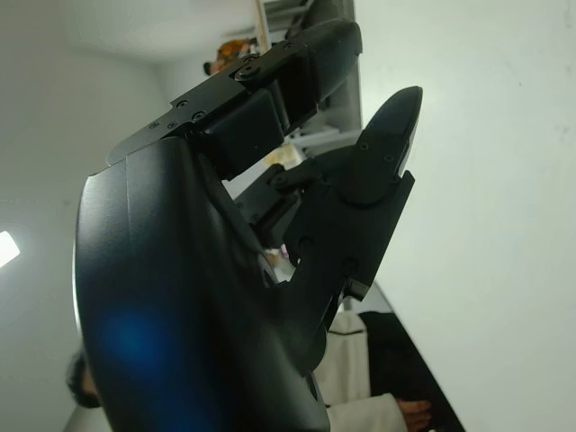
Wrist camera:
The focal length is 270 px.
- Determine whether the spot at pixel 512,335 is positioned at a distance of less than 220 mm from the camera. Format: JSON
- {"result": false}
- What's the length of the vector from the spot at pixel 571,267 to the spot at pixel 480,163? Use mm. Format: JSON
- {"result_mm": 128}
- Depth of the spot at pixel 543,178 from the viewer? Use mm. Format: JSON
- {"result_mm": 226}
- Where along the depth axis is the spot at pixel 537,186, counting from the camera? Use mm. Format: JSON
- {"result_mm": 233}
